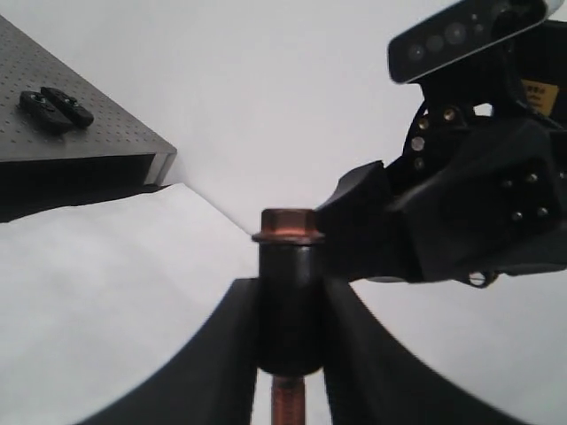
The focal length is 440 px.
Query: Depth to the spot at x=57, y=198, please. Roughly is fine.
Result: The spot at x=57, y=198 sits about 0.64 metres away.
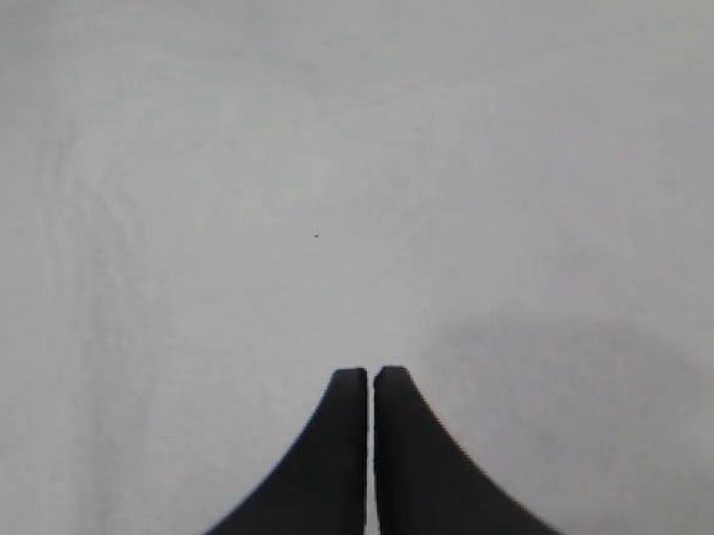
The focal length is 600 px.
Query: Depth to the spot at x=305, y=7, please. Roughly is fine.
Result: The spot at x=305, y=7 sits about 0.38 metres away.
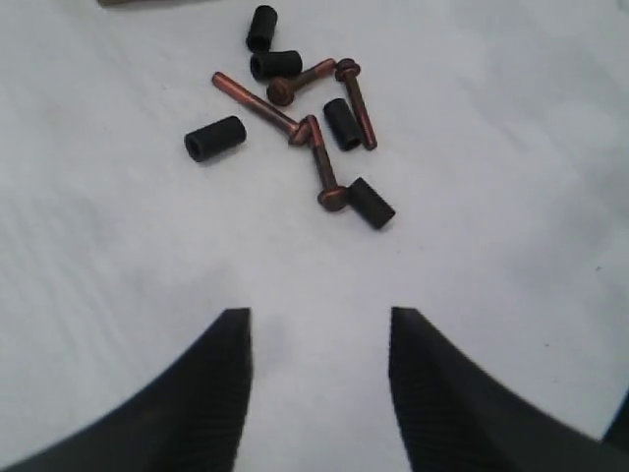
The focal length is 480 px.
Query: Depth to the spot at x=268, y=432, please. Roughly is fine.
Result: The spot at x=268, y=432 sits about 0.24 metres away.
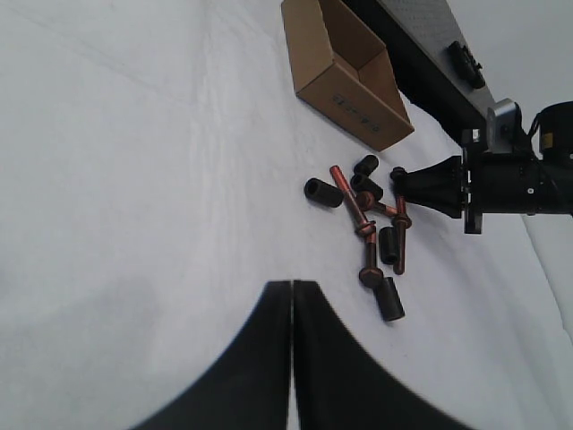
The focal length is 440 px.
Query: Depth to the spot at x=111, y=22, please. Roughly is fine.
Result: The spot at x=111, y=22 sits about 0.30 metres away.
